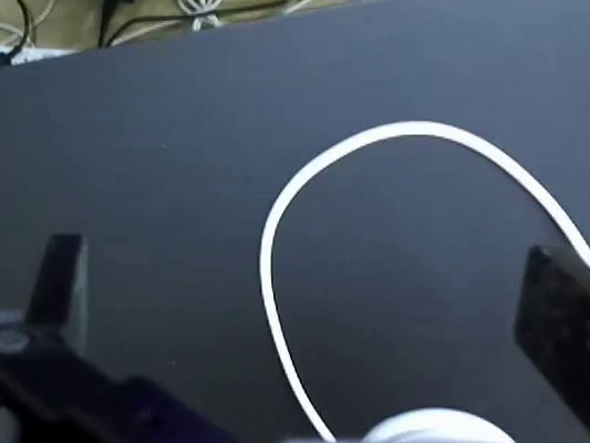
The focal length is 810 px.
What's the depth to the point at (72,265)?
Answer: The depth is 5.4 in.
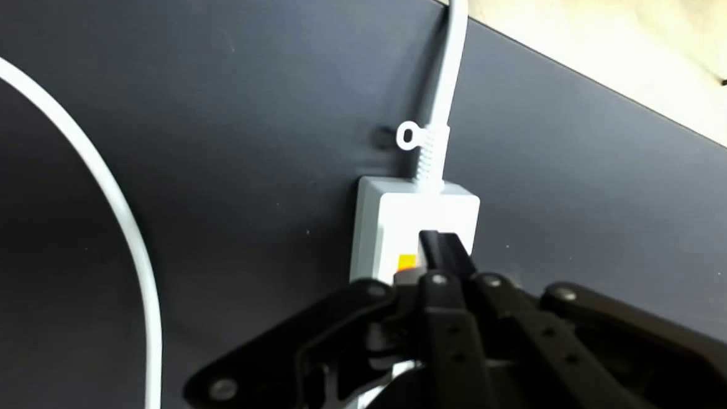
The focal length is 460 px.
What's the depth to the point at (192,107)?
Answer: The depth is 8.2 in.
